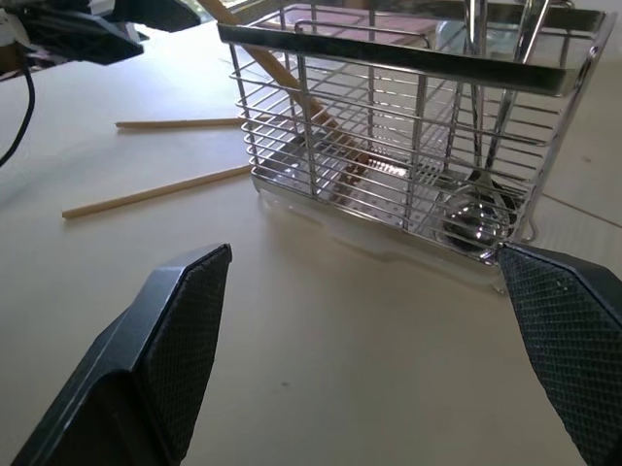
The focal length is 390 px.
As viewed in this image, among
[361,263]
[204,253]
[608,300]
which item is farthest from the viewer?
[361,263]

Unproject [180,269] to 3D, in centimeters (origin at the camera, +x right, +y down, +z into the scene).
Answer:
(-2.6, 0.8, 7.7)

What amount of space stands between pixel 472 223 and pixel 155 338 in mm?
232

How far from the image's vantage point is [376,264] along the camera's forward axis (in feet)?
0.875

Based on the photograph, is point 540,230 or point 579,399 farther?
point 540,230

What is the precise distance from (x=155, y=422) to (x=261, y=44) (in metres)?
0.204

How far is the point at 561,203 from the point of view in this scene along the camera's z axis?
297mm

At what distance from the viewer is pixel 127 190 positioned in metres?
0.356

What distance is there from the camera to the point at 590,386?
6.7 cm

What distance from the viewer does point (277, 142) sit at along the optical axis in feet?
1.044

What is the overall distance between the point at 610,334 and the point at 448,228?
7.91 inches

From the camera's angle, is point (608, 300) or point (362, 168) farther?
point (362, 168)

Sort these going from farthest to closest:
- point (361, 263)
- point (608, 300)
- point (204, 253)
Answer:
point (361, 263) → point (204, 253) → point (608, 300)

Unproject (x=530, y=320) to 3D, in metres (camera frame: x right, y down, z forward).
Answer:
(0.051, 0.020, 0.087)

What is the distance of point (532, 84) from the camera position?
0.502 ft

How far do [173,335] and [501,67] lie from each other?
160mm

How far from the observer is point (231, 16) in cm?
23.0

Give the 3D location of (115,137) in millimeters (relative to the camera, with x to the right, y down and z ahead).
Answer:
(-221, -109, 437)

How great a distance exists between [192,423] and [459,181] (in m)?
0.223

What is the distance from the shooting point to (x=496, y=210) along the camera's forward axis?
23.8 centimetres

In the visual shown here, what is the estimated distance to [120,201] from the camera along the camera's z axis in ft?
1.106

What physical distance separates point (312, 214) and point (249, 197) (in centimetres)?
6.3

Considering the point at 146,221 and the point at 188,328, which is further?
the point at 146,221
